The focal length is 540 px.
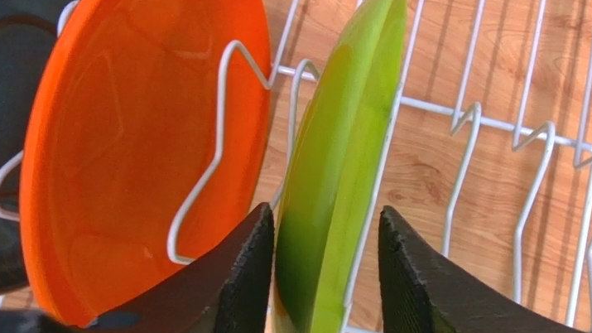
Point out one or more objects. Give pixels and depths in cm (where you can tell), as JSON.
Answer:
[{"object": "plain orange round plate", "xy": [139, 96], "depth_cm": 18.0}, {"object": "lime green round plate", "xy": [338, 171]}]

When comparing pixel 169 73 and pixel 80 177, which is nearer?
pixel 80 177

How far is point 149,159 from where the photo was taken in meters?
0.192

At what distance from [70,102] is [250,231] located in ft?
0.194

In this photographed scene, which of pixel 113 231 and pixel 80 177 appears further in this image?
pixel 113 231

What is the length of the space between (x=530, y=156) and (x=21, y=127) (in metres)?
0.237

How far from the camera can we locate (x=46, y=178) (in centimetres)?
13.4

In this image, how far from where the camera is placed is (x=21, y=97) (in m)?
0.197

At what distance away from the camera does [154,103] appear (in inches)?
7.43

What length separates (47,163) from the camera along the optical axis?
0.439ft

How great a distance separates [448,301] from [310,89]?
0.687 feet

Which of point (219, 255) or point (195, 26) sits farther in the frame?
point (195, 26)

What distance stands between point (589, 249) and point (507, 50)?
11.4cm

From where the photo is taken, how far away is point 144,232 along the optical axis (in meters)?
0.195

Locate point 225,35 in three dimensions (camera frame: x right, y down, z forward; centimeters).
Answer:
(-2.7, -5.2, 21.2)

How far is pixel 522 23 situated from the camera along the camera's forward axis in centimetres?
28.9

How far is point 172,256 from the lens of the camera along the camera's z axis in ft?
0.672

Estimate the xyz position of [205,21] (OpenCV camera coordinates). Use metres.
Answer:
(-0.033, -0.054, 0.198)
